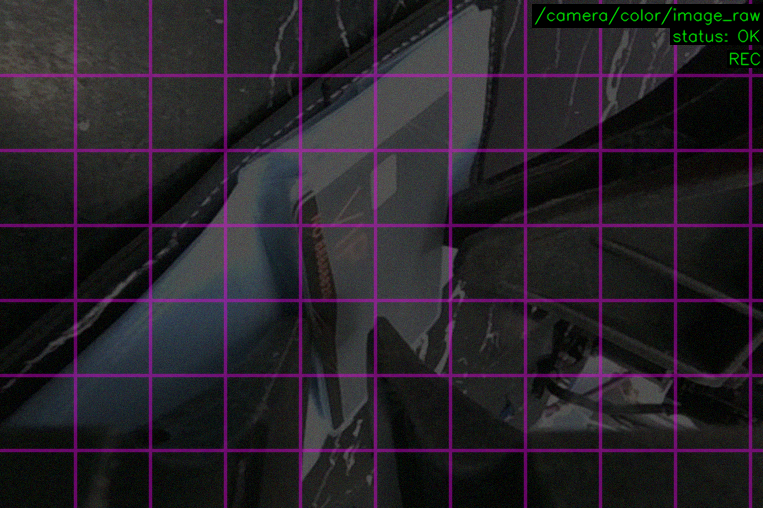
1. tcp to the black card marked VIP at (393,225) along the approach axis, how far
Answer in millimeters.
18 millimetres
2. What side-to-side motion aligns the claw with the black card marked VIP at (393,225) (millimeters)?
right: 14 millimetres
